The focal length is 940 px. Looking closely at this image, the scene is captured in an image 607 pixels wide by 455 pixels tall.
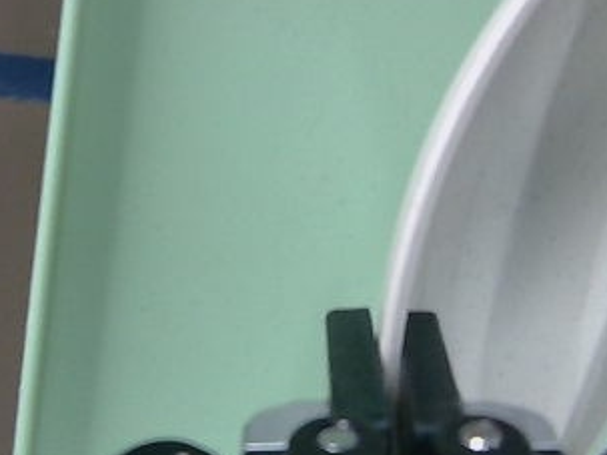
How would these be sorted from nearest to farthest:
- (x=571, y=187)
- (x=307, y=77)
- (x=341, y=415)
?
(x=341, y=415) → (x=571, y=187) → (x=307, y=77)

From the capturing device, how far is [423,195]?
15.3 cm

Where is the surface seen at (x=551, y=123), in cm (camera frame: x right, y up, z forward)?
(4.4, 1.9, 16.5)

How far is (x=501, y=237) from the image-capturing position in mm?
170

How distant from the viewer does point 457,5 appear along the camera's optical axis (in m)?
0.244

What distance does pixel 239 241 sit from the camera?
241 millimetres

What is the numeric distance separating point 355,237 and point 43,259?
8.1 cm

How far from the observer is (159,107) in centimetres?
22.3

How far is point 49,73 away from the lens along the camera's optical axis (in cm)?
21.3

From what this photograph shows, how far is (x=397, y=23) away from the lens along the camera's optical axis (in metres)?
0.240

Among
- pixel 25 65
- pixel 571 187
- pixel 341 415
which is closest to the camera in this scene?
pixel 341 415

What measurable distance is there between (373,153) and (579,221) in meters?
0.083

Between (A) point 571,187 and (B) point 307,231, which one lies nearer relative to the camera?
(A) point 571,187

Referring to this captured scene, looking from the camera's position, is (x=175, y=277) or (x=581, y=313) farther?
(x=175, y=277)

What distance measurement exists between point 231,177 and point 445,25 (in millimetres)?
70

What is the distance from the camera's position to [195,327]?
0.792 feet

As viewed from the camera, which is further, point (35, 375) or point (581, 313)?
point (35, 375)

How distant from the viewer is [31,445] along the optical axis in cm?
23.1

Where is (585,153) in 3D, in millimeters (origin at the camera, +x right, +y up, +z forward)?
(52, 14, 170)

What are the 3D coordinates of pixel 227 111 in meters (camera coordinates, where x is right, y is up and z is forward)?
(-0.019, 0.029, 0.230)

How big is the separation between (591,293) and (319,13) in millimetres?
98

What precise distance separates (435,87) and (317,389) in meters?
0.089

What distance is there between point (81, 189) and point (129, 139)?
0.016 m
